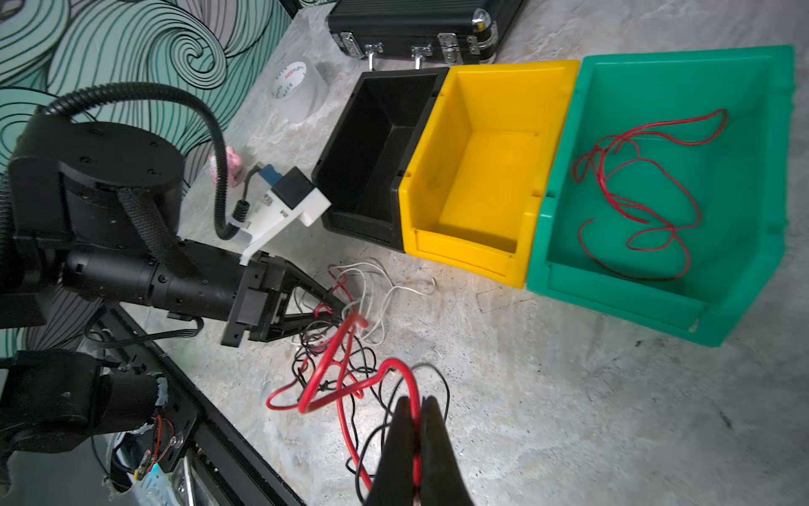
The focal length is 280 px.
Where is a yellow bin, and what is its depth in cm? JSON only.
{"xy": [478, 169], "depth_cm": 32.5}
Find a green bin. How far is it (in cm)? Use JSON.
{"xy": [633, 90], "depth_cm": 23.0}
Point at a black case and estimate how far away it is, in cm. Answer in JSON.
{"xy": [453, 32], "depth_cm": 35.1}
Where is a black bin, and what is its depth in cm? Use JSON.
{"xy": [360, 167], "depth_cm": 36.8}
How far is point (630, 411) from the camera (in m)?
0.207
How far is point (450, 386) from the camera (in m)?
0.260
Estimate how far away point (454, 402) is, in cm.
25.4
